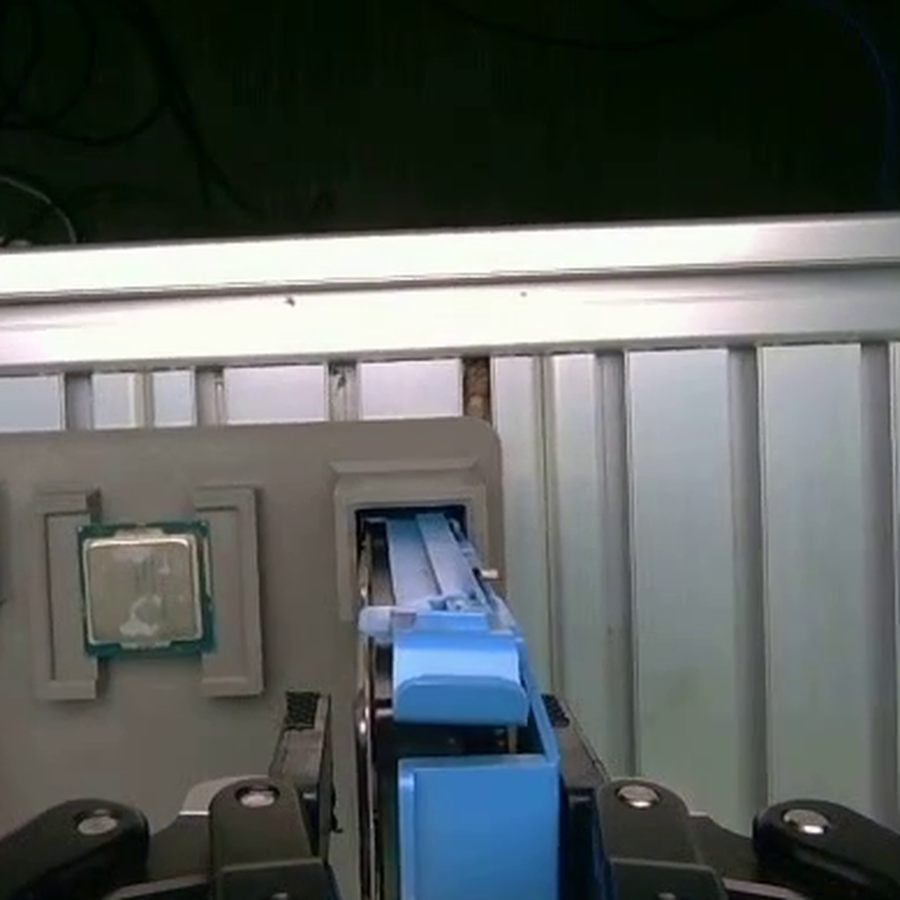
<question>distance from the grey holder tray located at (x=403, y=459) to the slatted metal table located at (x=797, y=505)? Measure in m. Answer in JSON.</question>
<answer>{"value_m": 0.121}</answer>
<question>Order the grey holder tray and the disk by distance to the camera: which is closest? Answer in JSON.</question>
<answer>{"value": "disk"}</answer>
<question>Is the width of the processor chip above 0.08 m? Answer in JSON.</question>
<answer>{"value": false}</answer>
